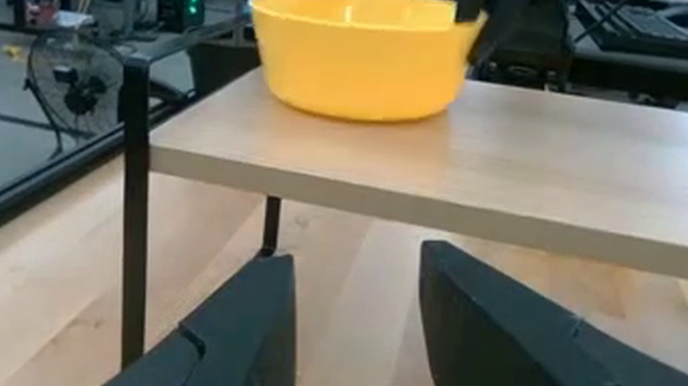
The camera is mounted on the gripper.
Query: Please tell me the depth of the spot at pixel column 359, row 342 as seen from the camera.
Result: roughly 0.390 m
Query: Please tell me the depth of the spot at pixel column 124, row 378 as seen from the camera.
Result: roughly 0.065 m
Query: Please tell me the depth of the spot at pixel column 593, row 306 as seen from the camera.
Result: roughly 0.462 m
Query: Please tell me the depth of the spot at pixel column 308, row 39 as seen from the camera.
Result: roughly 0.296 m
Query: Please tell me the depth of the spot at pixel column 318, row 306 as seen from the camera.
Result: roughly 0.419 m
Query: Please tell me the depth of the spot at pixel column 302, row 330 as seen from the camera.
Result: roughly 0.395 m
